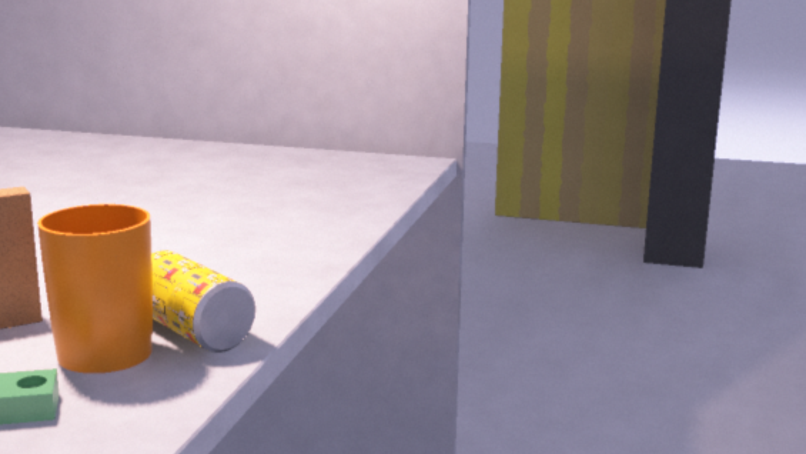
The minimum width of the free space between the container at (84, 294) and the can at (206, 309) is 1 cm.
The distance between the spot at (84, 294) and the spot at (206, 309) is 10 cm.
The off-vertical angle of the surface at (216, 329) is 0°.
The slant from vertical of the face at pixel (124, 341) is 4°.
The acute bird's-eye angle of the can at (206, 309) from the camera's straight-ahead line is 43°.
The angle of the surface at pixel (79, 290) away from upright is 2°.
